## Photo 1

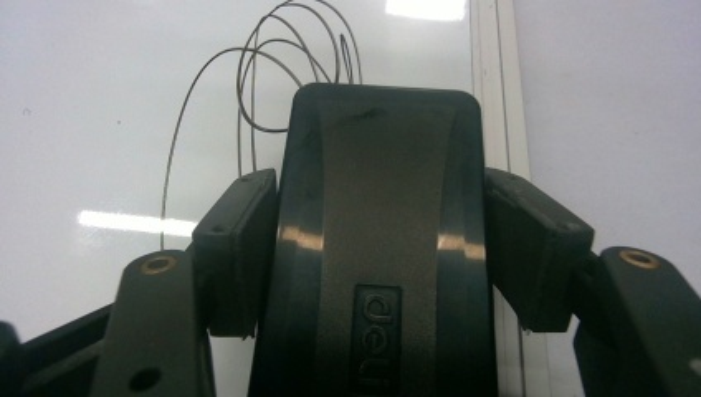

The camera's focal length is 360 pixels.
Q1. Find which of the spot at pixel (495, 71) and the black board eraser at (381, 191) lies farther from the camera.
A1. the spot at pixel (495, 71)

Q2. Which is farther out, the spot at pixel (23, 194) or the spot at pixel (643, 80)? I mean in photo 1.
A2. the spot at pixel (643, 80)

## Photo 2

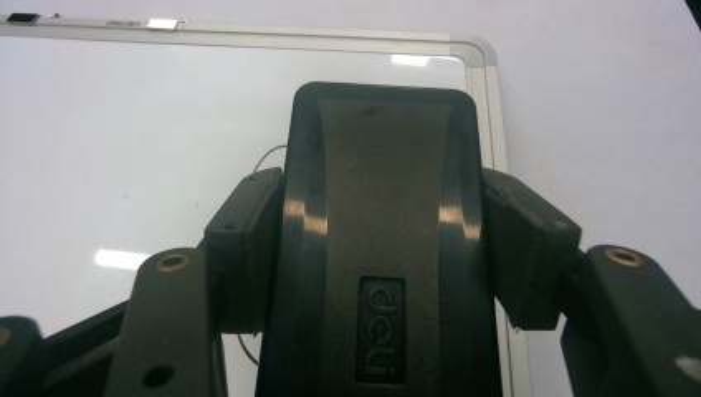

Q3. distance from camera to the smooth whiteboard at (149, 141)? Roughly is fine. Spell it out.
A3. nineteen centimetres

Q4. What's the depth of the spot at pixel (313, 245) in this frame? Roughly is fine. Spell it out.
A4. eight centimetres

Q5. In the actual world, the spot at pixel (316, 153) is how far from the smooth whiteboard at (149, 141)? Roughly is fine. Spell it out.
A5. fourteen centimetres

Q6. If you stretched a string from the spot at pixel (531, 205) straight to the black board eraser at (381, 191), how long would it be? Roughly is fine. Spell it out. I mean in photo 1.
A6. three centimetres

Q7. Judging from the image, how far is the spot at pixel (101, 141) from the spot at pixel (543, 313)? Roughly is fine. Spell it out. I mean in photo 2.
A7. twenty-one centimetres

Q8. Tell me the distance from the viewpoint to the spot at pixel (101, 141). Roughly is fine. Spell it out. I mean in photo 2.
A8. nineteen centimetres

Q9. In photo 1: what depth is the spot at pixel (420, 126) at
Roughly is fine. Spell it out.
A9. nine centimetres

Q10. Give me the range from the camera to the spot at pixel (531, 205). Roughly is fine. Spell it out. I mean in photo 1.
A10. seven centimetres

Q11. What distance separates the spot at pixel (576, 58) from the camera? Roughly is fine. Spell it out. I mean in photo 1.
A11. fifteen centimetres

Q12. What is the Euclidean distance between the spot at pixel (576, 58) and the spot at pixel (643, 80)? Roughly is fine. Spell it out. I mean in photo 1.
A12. three centimetres

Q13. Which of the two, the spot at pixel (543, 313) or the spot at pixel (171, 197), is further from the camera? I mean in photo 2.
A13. the spot at pixel (171, 197)

